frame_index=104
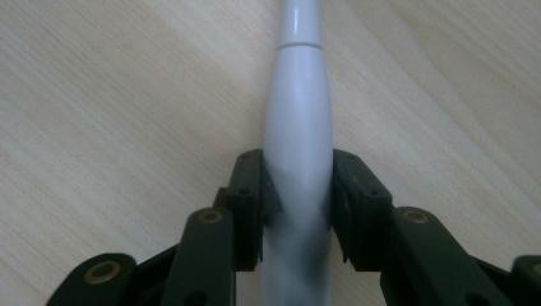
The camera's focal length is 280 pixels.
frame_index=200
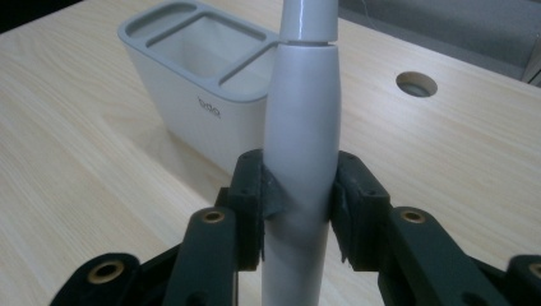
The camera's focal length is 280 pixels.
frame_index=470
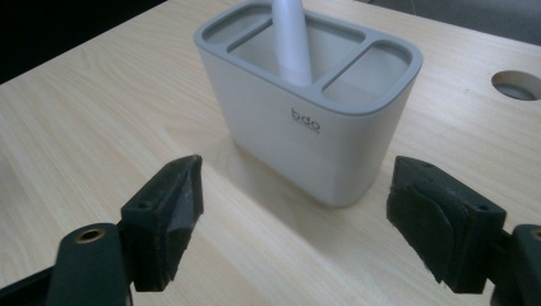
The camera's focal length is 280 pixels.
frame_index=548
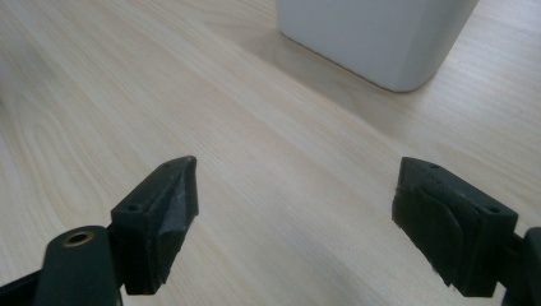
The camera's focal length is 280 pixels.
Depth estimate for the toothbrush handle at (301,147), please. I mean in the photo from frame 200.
It's about 8.4 cm away.
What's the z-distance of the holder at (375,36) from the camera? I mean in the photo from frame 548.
Close to 18.7 cm.
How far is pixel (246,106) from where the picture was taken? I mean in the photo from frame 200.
That's 17.4 cm.
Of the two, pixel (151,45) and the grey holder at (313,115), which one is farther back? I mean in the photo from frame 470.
Farther: pixel (151,45)
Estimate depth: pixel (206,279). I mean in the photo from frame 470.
The camera is 20.8 cm from pixel (206,279).
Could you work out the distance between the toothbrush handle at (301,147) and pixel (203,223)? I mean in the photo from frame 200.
I'd say 3.6 cm.
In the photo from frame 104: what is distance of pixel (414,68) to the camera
Roughly 11.6 cm from the viewpoint.
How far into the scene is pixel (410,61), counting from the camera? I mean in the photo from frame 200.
Estimated at 37.7 cm.
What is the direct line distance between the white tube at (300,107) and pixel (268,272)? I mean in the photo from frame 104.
That's roughly 5.6 cm.
